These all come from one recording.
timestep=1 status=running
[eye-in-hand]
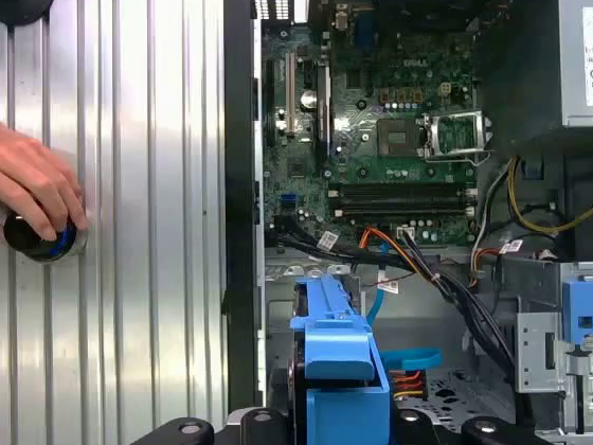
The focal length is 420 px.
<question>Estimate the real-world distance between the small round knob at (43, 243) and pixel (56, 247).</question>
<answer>16 millimetres</answer>
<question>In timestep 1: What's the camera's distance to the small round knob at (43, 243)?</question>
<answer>428 millimetres</answer>
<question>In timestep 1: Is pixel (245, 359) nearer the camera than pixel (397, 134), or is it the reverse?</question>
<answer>pixel (245, 359)</answer>
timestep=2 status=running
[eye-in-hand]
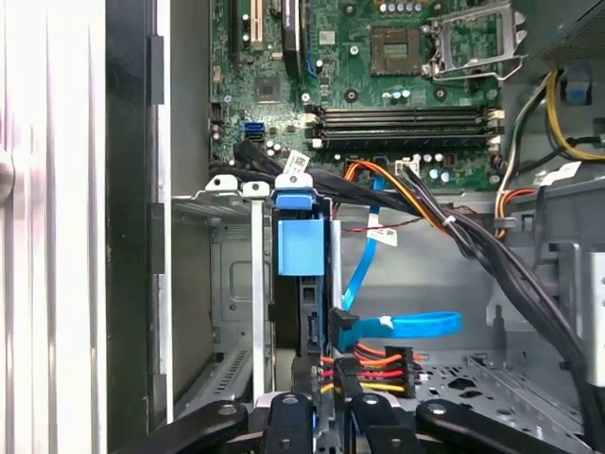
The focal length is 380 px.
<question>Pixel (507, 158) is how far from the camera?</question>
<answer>315 millimetres</answer>
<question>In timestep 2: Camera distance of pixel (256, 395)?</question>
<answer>177 millimetres</answer>
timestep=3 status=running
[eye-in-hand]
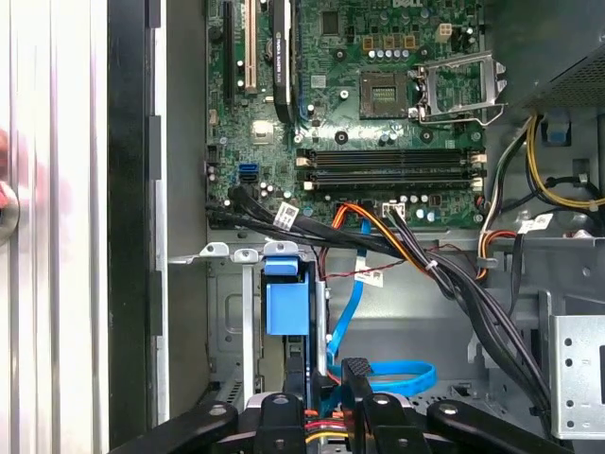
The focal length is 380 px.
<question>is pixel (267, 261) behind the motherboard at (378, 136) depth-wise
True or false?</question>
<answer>false</answer>
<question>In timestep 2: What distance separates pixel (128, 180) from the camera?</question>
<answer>162 millimetres</answer>
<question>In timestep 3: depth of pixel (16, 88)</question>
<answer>361 millimetres</answer>
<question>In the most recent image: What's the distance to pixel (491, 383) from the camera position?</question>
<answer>324 millimetres</answer>
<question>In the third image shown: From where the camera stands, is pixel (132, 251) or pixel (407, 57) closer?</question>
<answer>pixel (132, 251)</answer>
